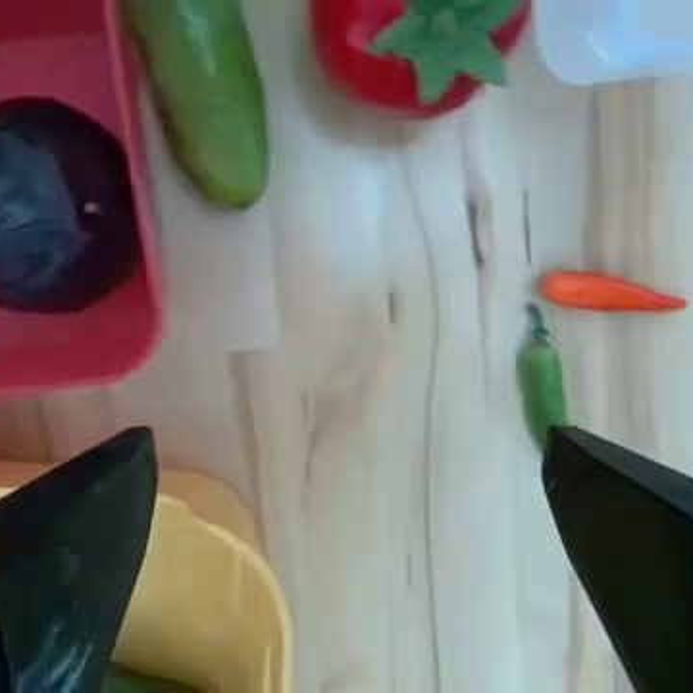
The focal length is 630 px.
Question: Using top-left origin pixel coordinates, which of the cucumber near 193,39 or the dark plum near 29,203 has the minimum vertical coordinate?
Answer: the cucumber

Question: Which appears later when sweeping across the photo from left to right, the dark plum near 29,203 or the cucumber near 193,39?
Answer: the cucumber

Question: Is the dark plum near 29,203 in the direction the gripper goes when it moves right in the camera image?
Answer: no

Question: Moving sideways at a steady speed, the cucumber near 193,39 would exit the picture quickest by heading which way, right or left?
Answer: left

